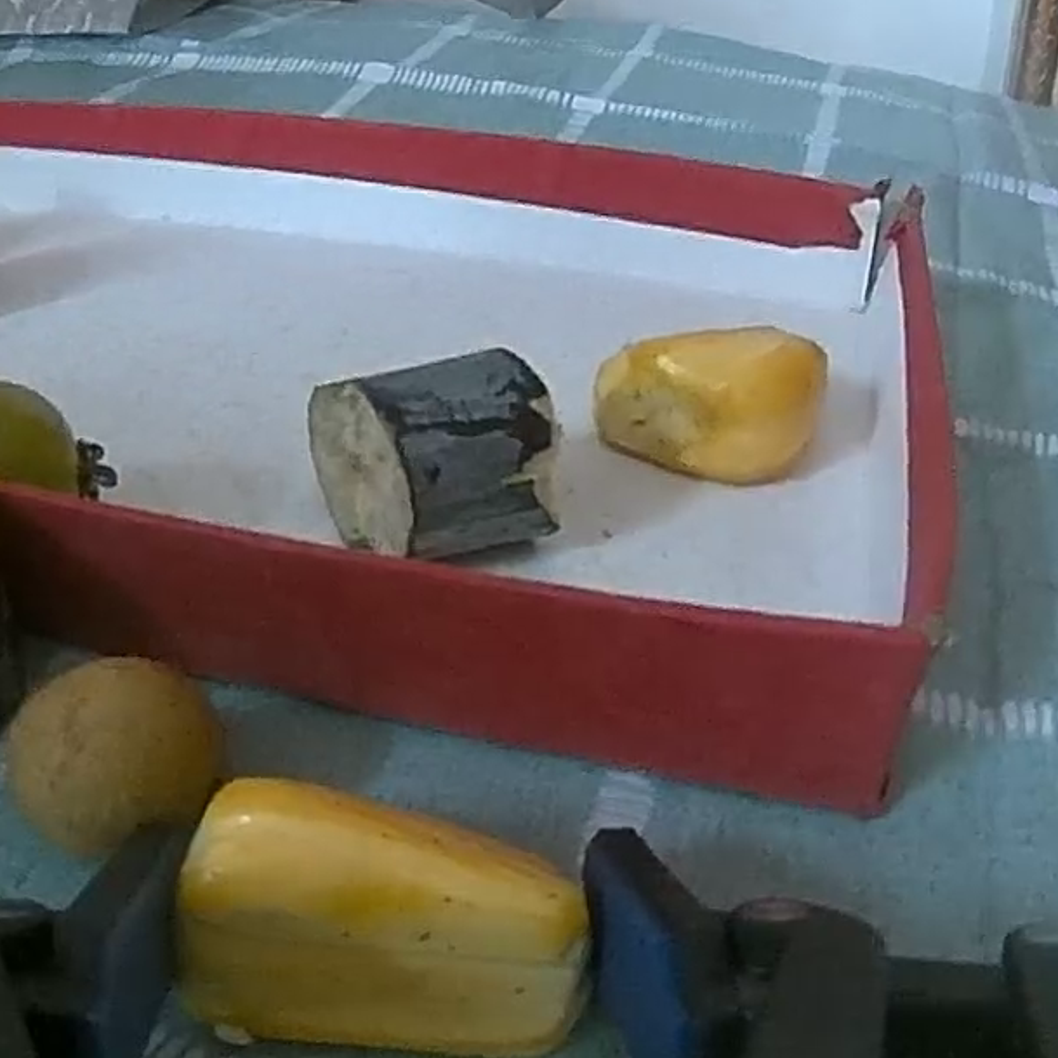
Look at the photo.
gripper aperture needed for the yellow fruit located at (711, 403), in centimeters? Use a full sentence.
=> The yellow fruit located at (711, 403) is roughly 3.0 centimeters across.
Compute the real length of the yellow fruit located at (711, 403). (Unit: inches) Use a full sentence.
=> The length of the yellow fruit located at (711, 403) is about 1.8 inches.
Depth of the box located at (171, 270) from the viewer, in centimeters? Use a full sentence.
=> The distance between the lens and the box located at (171, 270) is 33.6 centimeters.
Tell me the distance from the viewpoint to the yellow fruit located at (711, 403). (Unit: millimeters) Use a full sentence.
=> Measured from the camera, the yellow fruit located at (711, 403) is 245 millimeters away.
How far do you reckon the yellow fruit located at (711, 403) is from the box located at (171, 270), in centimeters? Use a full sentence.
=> The yellow fruit located at (711, 403) and the box located at (171, 270) sit about 15.7 centimeters from each other.
